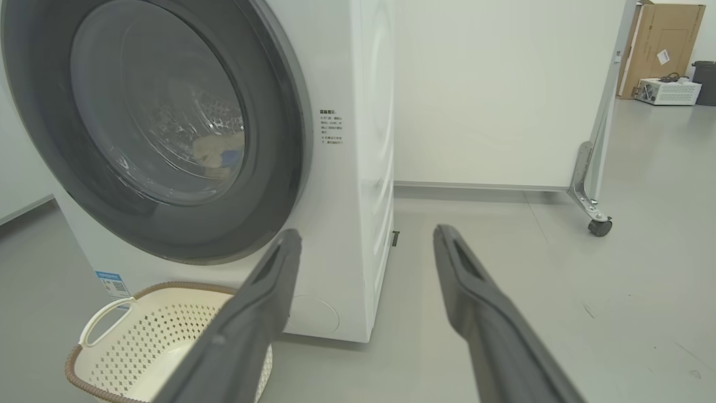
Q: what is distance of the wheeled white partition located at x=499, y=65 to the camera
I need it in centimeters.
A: 95.7
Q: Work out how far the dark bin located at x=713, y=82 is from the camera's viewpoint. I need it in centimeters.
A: 232.9
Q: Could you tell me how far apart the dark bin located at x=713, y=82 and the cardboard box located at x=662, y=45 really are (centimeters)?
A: 52.5
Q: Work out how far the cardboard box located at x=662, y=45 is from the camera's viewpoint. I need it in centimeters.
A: 228.1
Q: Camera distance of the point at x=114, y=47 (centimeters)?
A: 50.1
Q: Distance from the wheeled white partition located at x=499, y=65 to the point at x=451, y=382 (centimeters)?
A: 84.0
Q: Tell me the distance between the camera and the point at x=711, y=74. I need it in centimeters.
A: 231.0
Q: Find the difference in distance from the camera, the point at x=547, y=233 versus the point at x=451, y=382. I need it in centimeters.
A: 40.2
